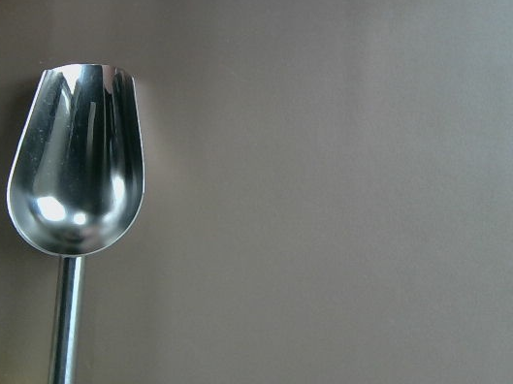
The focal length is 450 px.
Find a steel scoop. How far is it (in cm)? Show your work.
Pixel: (78, 162)
Edges: (7, 203), (120, 237)
Apparent span = sqrt((120 - 7)**2 + (237 - 203)**2) = 118 px
Actual span ~ 8.5 cm
Depth = focal length * actual span / apparent span = 450 * 8.5 / 118 = 32.4 cm
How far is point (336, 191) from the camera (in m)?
0.364
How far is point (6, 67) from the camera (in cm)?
36.5
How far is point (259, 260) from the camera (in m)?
0.364
